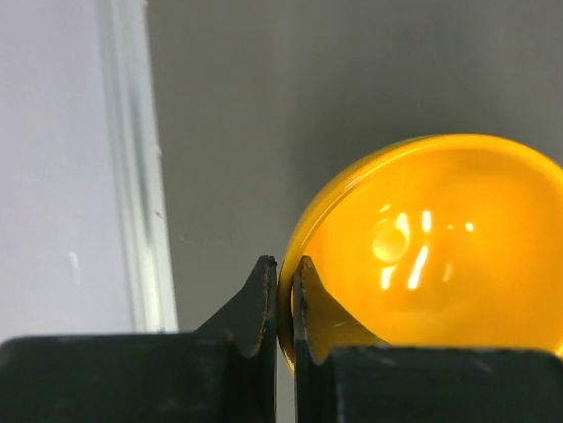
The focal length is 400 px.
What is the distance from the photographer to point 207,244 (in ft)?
0.847

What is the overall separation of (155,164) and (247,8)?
0.118m

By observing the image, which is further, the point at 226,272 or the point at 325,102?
the point at 226,272

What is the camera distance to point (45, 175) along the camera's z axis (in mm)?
281

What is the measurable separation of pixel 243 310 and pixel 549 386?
6.9 cm

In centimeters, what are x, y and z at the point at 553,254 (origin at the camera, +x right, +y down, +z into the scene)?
(10.1, 1.6, 14.5)

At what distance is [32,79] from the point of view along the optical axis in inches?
10.66

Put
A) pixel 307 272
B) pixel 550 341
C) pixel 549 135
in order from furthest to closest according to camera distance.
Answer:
pixel 549 135, pixel 550 341, pixel 307 272

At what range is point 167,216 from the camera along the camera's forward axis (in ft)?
0.878

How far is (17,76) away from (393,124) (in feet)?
0.802

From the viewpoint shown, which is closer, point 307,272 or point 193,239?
point 307,272

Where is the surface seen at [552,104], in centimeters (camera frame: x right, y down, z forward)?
(12.3, -4.8, 17.7)

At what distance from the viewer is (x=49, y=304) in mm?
284

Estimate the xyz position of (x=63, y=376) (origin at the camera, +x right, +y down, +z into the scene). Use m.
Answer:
(-0.018, 0.014, 0.032)

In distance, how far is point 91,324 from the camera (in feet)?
1.042

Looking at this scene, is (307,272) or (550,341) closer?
(307,272)

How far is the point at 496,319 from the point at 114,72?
30.0 centimetres

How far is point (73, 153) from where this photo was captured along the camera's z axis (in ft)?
0.985

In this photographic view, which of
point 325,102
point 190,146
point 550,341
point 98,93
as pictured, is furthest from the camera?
point 98,93

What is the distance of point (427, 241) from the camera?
0.173 m

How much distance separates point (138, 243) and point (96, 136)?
0.307 feet

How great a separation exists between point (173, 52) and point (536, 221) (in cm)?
21.8

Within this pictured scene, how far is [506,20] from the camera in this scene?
0.588ft
